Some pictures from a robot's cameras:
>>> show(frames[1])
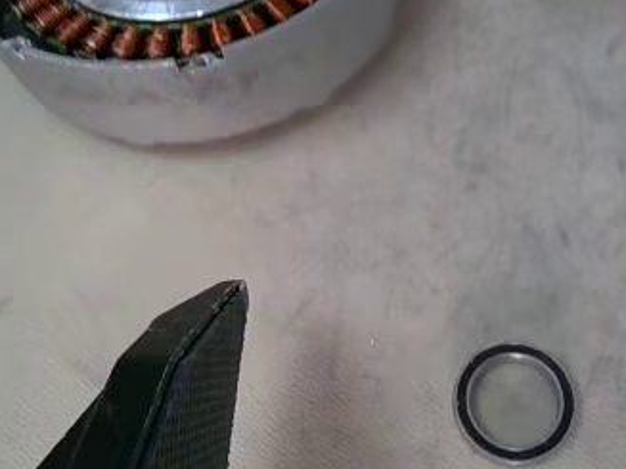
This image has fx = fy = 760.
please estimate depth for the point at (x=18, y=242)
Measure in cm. 15.4
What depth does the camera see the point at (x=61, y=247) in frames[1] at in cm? 15.2
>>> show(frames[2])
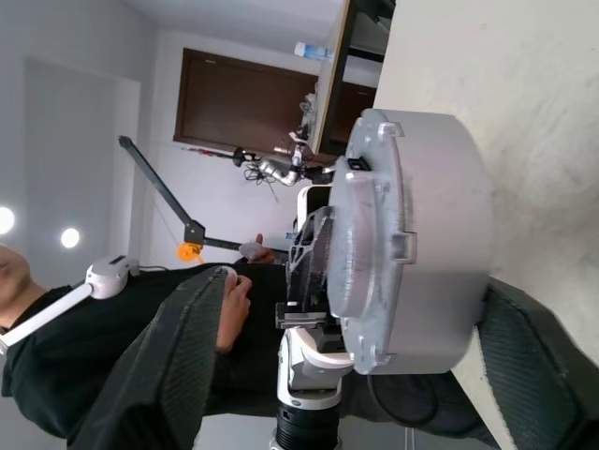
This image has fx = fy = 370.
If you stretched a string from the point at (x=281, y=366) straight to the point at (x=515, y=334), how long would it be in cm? 23.1
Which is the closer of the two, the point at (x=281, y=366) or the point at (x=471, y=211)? point at (x=471, y=211)
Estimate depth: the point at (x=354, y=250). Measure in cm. 9.2
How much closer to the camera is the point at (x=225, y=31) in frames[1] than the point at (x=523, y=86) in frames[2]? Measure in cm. 10.4
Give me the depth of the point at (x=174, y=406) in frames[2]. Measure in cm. 6.5
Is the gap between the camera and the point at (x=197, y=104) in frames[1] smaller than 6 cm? nope
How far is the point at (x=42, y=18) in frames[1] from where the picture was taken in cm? 14.9
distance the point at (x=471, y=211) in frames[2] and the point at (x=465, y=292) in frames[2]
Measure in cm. 1.8
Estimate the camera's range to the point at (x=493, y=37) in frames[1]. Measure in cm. 16.0
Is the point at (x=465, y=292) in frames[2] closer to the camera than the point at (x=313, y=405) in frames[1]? yep
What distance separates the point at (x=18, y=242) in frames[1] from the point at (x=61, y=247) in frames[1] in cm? 0.9
